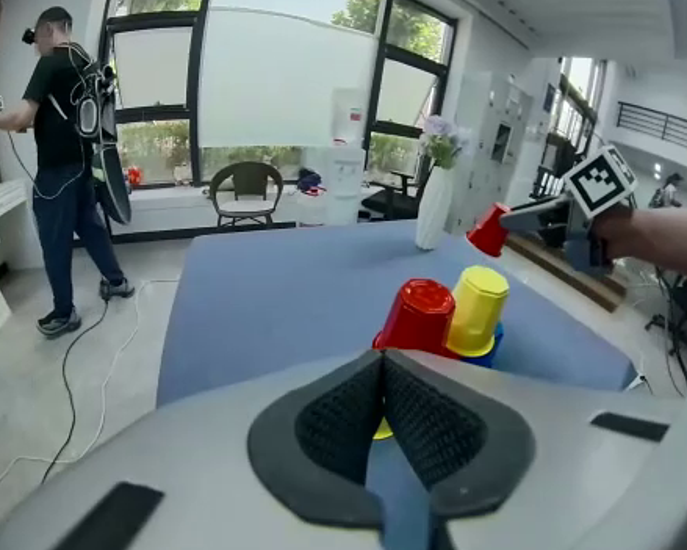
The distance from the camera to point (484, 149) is 2021 millimeters.
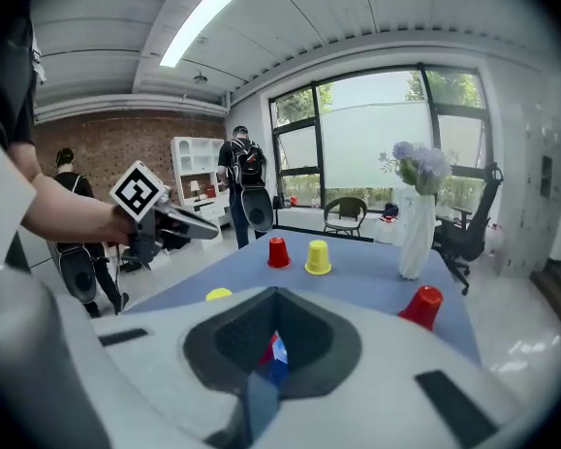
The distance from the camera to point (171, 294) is 330 millimeters.
